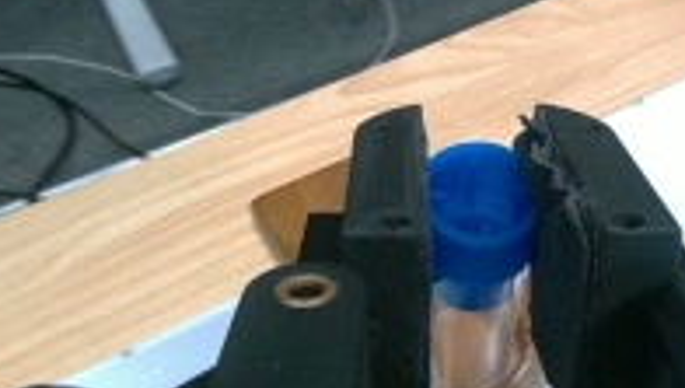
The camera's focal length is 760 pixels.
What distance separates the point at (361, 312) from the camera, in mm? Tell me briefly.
The z-distance from the camera to the point at (361, 312) is 68 millimetres.
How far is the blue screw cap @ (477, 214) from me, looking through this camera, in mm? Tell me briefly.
The range from the camera to the blue screw cap @ (477, 214) is 90 millimetres.
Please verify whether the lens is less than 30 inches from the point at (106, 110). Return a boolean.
false
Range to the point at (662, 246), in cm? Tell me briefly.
The range from the camera to the point at (662, 246) is 7.2 centimetres.
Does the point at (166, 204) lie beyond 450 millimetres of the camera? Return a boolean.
false
